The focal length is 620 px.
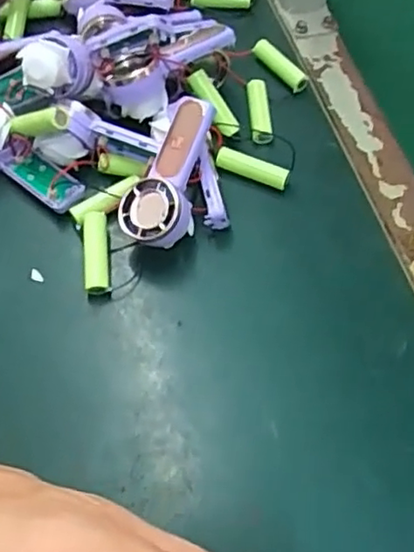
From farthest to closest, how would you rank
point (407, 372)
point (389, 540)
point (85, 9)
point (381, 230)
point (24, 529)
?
point (85, 9) > point (381, 230) > point (407, 372) > point (389, 540) > point (24, 529)

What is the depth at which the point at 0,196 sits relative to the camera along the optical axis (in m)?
0.420

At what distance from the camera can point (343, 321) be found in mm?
378

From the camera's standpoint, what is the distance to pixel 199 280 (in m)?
0.400

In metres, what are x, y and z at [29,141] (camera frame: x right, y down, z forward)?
(-0.118, -0.090, 0.417)

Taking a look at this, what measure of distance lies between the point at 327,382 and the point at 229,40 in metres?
0.240

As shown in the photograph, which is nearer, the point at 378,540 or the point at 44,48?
the point at 378,540

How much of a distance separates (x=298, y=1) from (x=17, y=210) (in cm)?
29.8

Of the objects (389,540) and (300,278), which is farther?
(300,278)

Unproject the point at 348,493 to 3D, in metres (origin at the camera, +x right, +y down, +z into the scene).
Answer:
(0.074, 0.114, 0.332)

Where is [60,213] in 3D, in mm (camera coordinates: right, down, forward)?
(-95, -41, 409)

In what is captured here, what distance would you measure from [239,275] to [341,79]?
0.193 m

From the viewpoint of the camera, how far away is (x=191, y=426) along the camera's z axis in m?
0.349

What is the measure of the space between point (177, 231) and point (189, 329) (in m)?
0.060

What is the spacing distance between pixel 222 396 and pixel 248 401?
0.049 ft

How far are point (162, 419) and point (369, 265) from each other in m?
0.162

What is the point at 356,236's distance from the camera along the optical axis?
0.408 meters

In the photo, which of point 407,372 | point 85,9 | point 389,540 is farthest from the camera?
point 85,9

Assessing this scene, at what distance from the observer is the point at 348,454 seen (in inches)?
13.36

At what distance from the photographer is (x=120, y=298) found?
0.388m

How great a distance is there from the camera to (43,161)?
1.386ft

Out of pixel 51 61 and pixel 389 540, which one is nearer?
pixel 389 540

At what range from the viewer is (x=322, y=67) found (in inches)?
19.13
